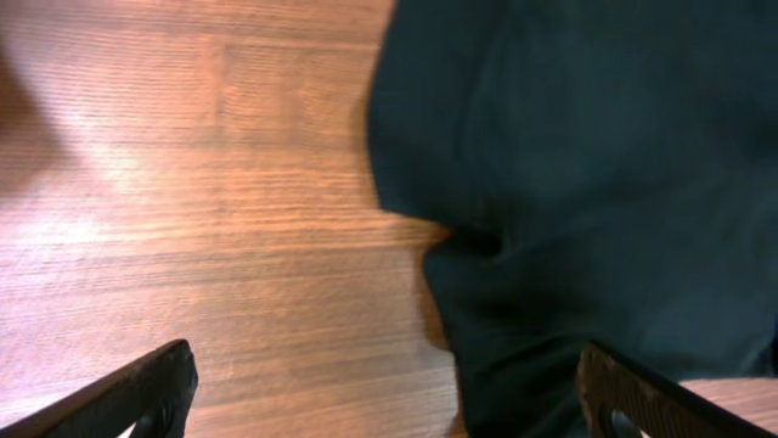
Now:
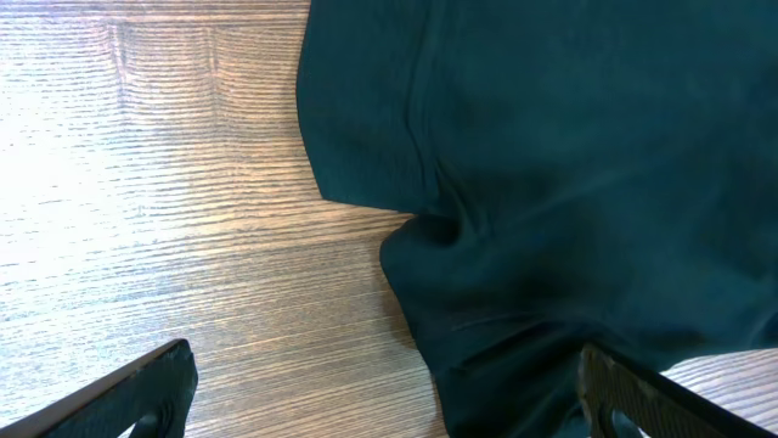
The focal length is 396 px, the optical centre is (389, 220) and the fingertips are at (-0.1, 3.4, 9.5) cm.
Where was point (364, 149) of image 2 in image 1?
[419, 166]
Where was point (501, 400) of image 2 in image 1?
[517, 404]
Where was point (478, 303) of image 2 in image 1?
[505, 313]
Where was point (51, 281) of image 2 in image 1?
[139, 264]
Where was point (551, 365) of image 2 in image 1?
[567, 374]
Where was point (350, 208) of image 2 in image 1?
[402, 218]
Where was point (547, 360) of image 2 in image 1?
[561, 371]
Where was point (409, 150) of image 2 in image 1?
[458, 171]
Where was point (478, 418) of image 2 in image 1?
[496, 419]
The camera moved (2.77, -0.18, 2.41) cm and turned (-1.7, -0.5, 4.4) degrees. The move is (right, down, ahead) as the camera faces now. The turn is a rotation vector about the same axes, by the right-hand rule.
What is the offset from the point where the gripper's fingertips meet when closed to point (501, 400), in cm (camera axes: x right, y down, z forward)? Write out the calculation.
Match in image 1: (517, 404)
Lens distortion: small
Without the rotation = (517, 404) rotated by (1.7, 0.5, -4.4) degrees = (532, 380)
Disparity in x = 532 - 501 = 31 px
Pixels from centre = 532 - 389 = 143 px
Depth = (focal length * move right - pixels from centre * move ahead) / disparity = (396 * 2.77 - 143 * 2.41) / 31 = (1096.92 - 344.63) / 31 = 752.29 / 31 = 24.3 cm
Right of the camera = (x - centre x) * depth / focal length = (501 - 389) * 24.3 / 396 = 6.9 cm
Down from the camera = (y - centre y) * depth / focal length = (400 - 220) * 24.3 / 396 = 11.0 cm
From the fingertips = (right, down, depth) - fingertips = (6.9, 11.0, 24.3) - (-0.1, 3.4, 9.5) = (7.0, 7.6, 14.8) cm
Between the fingers? no
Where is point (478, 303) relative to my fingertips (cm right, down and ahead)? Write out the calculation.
Match in image 1: (505, 313)
Lens distortion: small
Without the rotation = (505, 313) rotated by (1.7, 0.5, -4.4) degrees = (514, 292)
Disparity in x = 514 - 478 = 36 px
Pixels from centre = 514 - 389 = 125 px
Depth = (focal length * move right - pixels from centre * move ahead) / disparity = (396 * 2.77 - 125 * 2.41) / 36 = (1096.92 - 301.25) / 36 = 795.67 / 36 = 22.1 cm
Right of the camera = (x - centre x) * depth / focal length = (478 - 389) * 22.1 / 396 = 5.0 cm
Down from the camera = (y - centre y) * depth / focal length = (303 - 220) * 22.1 / 396 = 4.6 cm
From the fingertips = (right, down, depth) - fingertips = (5.0, 4.6, 22.1) - (-0.1, 3.4, 9.5) = (5.1, 1.2, 12.6) cm
Between the fingers? no
